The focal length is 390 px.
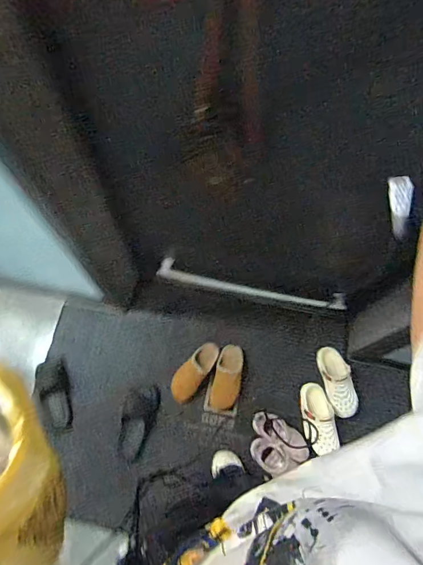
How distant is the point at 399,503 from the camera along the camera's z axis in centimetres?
32.3

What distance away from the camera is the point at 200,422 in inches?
56.22

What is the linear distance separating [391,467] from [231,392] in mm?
1123

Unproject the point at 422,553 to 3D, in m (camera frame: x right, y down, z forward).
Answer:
(0.130, 0.167, 0.239)

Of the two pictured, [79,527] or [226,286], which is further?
[226,286]

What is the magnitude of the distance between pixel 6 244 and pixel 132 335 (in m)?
0.666

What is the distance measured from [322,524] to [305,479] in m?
0.155

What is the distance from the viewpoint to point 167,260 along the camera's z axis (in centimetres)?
145.7

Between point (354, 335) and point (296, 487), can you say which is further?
point (354, 335)

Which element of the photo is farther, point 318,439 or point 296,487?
point 318,439

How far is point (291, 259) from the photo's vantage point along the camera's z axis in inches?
59.71

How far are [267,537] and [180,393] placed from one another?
111.8cm

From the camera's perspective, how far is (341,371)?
1.445 metres

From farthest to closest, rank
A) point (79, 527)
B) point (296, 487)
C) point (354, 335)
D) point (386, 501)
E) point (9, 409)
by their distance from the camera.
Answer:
point (354, 335) → point (79, 527) → point (296, 487) → point (9, 409) → point (386, 501)

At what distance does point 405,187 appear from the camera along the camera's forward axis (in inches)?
18.03

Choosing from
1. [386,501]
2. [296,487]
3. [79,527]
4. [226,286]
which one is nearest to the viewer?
[386,501]

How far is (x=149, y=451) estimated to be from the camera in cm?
138.6

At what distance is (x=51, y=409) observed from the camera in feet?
4.625

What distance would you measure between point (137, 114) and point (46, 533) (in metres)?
0.894

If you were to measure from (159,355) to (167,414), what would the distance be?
0.775 ft

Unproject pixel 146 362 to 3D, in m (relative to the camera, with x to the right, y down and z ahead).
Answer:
(-0.259, 0.315, 1.533)

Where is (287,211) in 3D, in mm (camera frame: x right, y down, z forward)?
(288, -269, 1465)

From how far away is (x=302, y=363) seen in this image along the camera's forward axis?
1.522 meters
